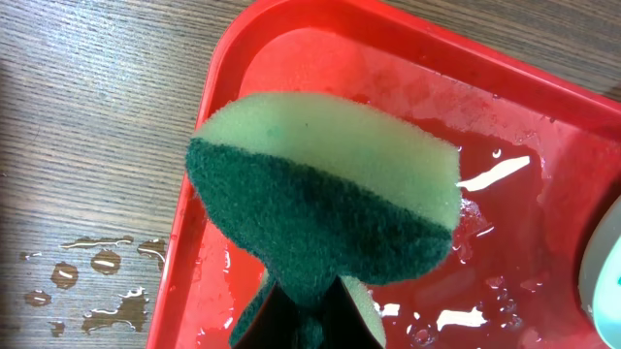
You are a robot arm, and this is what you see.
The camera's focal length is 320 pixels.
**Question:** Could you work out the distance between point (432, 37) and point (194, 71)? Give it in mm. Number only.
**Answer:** 110

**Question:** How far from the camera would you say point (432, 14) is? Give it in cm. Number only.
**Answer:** 15.3

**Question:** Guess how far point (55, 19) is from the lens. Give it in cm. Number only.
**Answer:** 13.0

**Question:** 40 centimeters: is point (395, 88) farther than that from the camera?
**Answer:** Nope

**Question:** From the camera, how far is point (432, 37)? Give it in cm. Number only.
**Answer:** 14.2

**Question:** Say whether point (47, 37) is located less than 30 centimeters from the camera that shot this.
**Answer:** Yep

